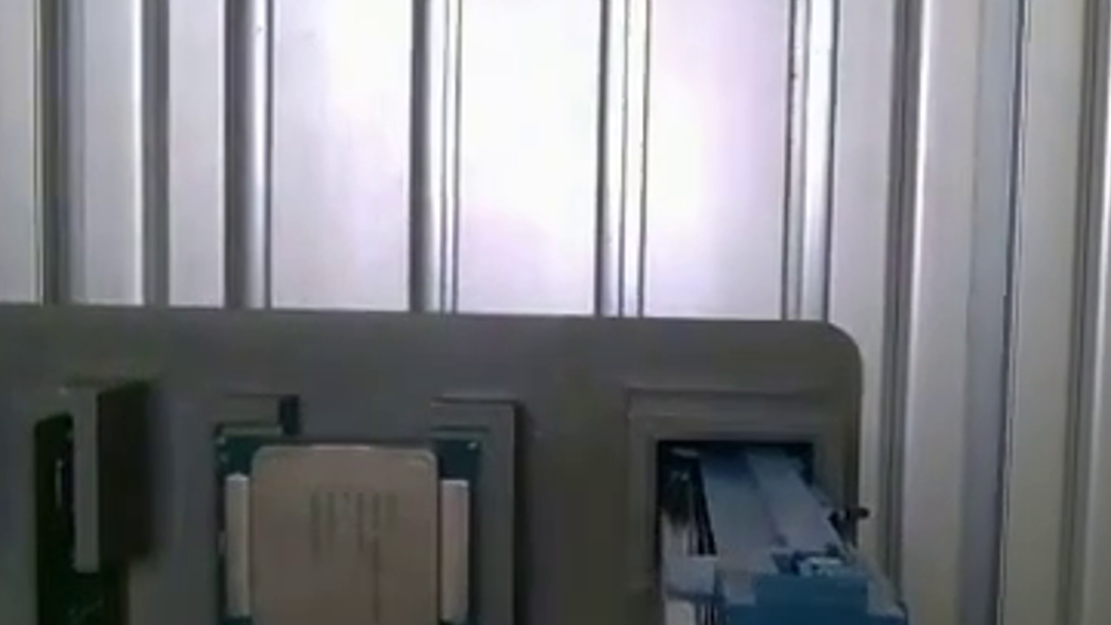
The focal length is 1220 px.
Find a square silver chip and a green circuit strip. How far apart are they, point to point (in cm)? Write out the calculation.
Square silver chip: pixel (343, 515), depth ≈ 23.0 cm
Green circuit strip: pixel (78, 604), depth ≈ 22.9 cm
Gap across the image ≈ 5.3 cm
Depth gap = 23.0 - 22.9 = 0.1 cm
Total distance = sqrt(gap across the image^2 + depth gap^2) = sqrt(5.3^2 + 0.1^2) = 5.3 cm
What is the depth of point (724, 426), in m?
0.233
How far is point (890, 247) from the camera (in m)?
0.247
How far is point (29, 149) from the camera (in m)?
0.244
